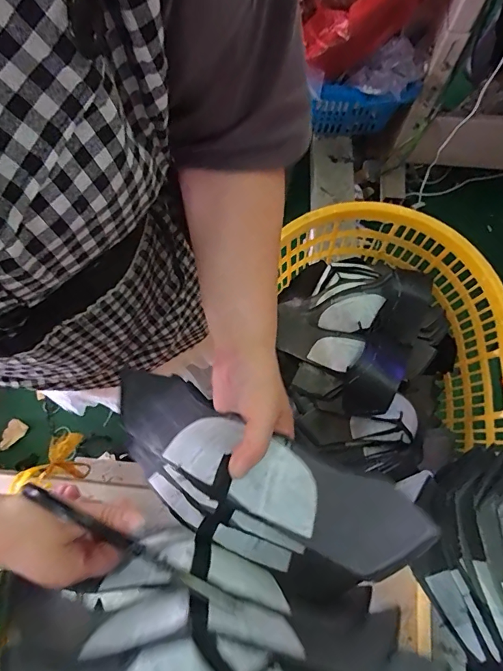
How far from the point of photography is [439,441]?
2.481 feet

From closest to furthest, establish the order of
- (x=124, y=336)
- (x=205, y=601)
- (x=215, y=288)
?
(x=205, y=601)
(x=215, y=288)
(x=124, y=336)

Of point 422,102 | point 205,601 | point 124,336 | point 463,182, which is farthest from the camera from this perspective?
point 463,182

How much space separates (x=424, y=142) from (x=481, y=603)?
1.182 m

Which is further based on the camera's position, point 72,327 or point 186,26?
point 72,327

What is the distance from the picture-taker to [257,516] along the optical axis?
0.343 meters

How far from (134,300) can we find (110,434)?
2.853 ft

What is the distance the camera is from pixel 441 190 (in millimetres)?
1440

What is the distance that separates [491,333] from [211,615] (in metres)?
0.663

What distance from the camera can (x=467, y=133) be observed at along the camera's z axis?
1.231 meters

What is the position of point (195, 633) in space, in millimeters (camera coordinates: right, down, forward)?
(-39, 204, 289)

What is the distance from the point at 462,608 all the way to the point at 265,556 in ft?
0.626

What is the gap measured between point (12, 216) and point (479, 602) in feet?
1.504

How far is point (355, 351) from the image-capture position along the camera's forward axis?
2.453 ft

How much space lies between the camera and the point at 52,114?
0.611 feet

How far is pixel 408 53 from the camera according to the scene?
95.5 centimetres

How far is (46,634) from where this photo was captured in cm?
31.0

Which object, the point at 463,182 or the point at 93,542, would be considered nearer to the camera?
the point at 93,542

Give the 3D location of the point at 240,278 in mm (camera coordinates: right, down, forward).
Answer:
(-9, -49, 363)

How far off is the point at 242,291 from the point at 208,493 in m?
0.172

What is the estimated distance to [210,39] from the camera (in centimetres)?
23.7

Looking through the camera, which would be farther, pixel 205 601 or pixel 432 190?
pixel 432 190

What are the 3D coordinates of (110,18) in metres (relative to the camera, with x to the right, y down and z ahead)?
(-0.064, -0.144, 0.192)
